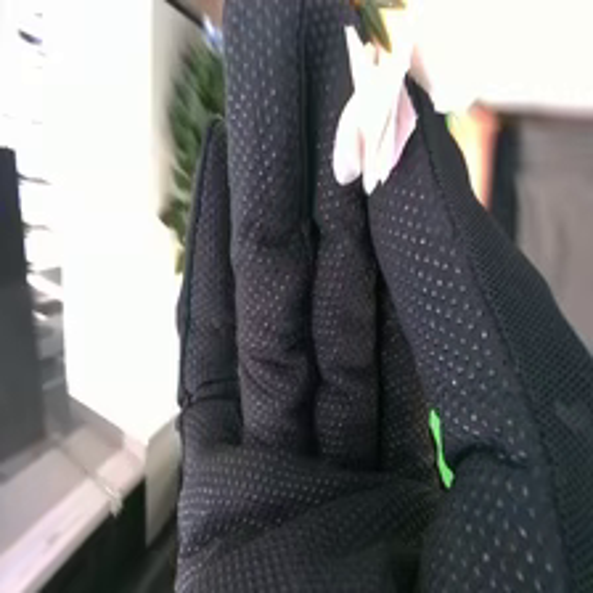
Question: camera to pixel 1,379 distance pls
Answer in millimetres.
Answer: 601 millimetres

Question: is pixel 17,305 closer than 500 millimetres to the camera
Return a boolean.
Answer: false

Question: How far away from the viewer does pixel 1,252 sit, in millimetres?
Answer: 581 millimetres

